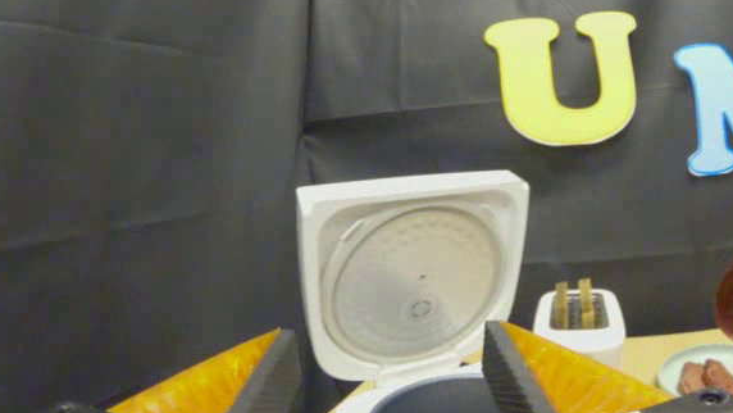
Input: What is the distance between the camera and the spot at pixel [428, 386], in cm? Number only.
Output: 44.0
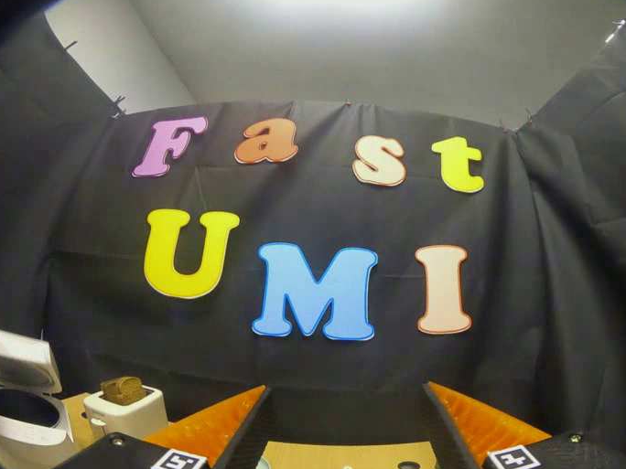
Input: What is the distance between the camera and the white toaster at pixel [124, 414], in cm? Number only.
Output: 37.4
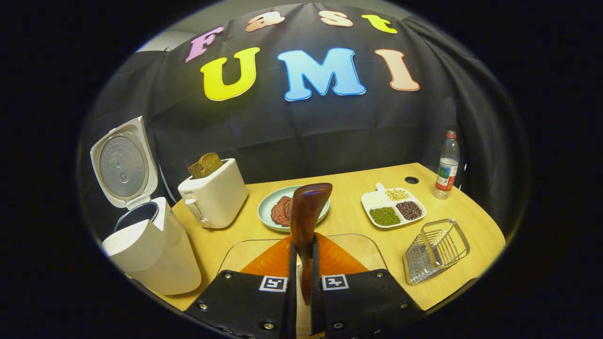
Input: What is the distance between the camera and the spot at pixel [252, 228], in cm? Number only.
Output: 35.7
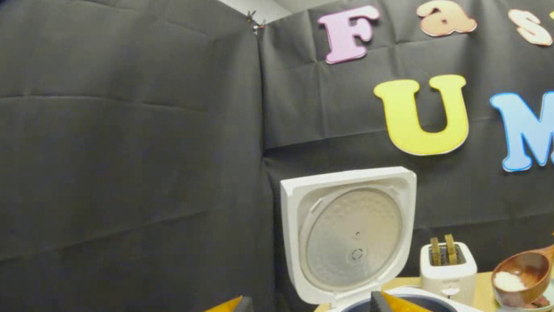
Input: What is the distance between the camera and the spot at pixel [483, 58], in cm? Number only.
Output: 65.9
